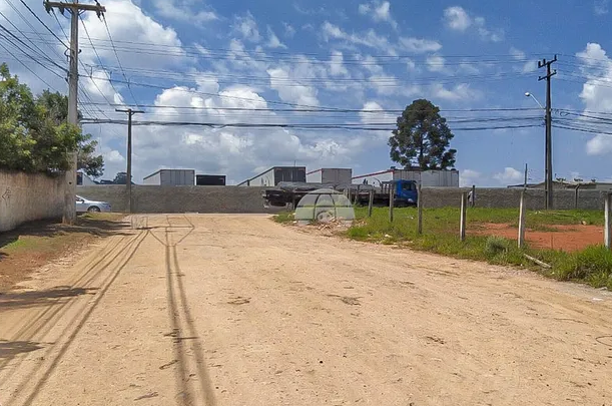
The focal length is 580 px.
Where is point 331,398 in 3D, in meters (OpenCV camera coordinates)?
(0.20, 1.58, 4.64)

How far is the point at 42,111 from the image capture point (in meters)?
23.1

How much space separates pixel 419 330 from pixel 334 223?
19678 millimetres

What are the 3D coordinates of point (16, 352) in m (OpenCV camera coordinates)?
(-3.04, 1.57, 6.16)

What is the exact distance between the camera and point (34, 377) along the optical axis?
17.3ft

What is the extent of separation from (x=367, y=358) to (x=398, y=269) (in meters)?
7.07

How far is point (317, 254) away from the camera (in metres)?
15.5

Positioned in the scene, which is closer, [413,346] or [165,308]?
[413,346]

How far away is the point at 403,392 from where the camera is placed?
15.7 ft

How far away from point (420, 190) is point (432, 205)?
1292 inches

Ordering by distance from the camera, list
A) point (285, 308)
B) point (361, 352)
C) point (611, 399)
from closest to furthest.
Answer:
point (611, 399) < point (361, 352) < point (285, 308)

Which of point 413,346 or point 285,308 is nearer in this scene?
point 413,346

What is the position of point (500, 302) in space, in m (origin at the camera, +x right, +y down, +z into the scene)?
(3.01, 1.54, 8.82)

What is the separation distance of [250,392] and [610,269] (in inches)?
341

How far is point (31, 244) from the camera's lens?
53.3 feet

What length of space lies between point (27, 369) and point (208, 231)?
1883cm

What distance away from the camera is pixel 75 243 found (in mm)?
18247

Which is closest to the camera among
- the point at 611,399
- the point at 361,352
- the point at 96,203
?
the point at 611,399

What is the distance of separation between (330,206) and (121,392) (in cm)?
2443

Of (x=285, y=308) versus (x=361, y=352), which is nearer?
(x=361, y=352)

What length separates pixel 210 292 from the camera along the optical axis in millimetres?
9365

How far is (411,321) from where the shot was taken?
24.2ft

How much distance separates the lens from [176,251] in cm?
1596
